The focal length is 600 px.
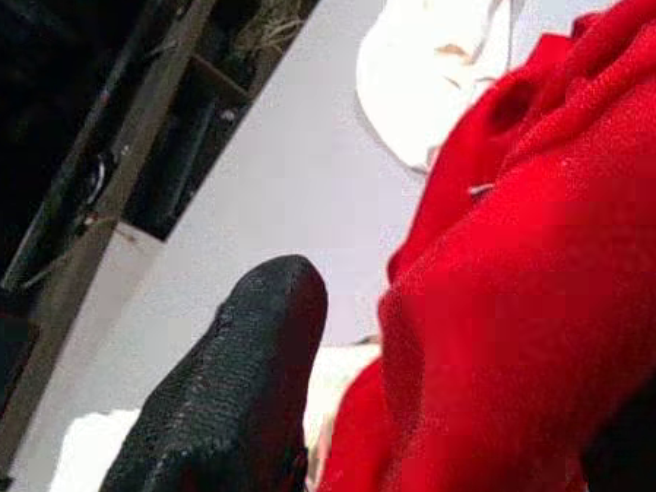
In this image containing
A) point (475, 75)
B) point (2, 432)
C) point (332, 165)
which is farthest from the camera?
point (2, 432)

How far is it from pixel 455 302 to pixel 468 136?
0.871 ft

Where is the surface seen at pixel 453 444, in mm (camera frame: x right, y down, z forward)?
(14, 22, 65)

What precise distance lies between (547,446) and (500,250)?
22 millimetres

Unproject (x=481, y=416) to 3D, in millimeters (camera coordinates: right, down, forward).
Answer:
(17, 19, 63)

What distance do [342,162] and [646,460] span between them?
44.3 cm

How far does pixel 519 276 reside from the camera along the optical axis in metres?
0.06

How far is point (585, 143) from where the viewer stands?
0.218 feet

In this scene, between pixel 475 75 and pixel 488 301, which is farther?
pixel 475 75

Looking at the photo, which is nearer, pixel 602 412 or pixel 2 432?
pixel 602 412

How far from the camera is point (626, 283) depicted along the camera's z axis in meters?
0.06

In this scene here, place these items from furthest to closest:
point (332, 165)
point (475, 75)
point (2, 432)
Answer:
1. point (2, 432)
2. point (332, 165)
3. point (475, 75)

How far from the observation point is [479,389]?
6.4cm

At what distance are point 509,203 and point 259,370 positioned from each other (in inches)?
1.40

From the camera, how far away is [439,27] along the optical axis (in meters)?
0.45

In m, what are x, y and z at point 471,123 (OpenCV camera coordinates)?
(0.079, -0.067, 0.321)

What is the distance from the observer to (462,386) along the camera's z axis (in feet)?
0.22

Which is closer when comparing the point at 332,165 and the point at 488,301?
the point at 488,301

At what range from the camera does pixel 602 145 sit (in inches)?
2.50

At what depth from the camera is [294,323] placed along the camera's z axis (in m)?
0.08

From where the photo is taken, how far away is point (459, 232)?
7.7cm

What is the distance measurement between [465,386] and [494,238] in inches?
0.69
